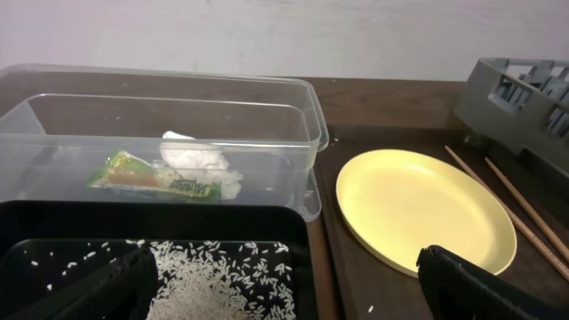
TCP to the plate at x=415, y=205 along tool axis	0.20 meters
sideways alignment to the plate	0.15 meters to the right
